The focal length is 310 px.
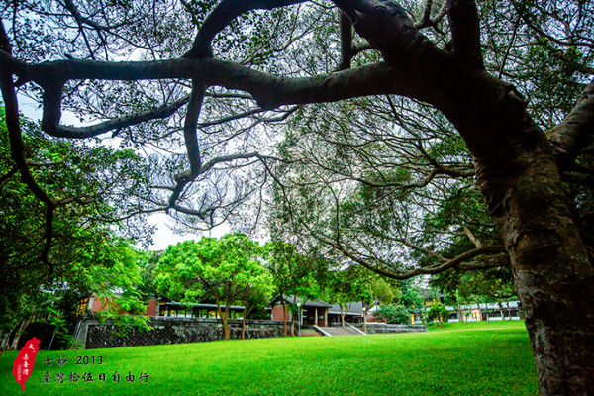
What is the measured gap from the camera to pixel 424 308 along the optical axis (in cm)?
4006

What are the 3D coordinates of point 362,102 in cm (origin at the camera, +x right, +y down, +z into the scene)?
(125, -181, 587)

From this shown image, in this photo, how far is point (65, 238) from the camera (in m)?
5.04

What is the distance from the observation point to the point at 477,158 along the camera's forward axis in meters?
2.27

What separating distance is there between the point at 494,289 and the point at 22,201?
68.6ft

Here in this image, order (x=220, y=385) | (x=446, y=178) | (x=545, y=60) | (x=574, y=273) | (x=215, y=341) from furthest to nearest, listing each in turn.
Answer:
(x=215, y=341), (x=446, y=178), (x=220, y=385), (x=545, y=60), (x=574, y=273)

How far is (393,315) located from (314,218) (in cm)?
3285

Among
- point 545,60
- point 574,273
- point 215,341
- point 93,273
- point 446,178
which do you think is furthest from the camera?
point 215,341

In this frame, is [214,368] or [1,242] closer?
[1,242]

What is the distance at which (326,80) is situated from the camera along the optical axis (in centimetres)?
238

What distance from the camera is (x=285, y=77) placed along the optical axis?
249cm

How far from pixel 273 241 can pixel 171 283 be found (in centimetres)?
1430

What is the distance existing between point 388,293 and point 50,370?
27567 millimetres

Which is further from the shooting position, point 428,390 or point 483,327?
point 483,327

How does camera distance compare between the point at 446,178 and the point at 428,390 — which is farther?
the point at 446,178

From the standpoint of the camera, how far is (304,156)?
239 inches

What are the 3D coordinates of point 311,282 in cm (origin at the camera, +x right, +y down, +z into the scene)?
(33, 196, 718)

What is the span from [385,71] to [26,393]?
21.9ft

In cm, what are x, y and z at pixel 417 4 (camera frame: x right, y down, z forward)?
(219, -353, 564)

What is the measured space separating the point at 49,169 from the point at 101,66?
3.30m

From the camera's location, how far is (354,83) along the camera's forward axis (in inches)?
91.2

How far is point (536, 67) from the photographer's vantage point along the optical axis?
4.32m

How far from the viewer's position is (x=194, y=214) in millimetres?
4930
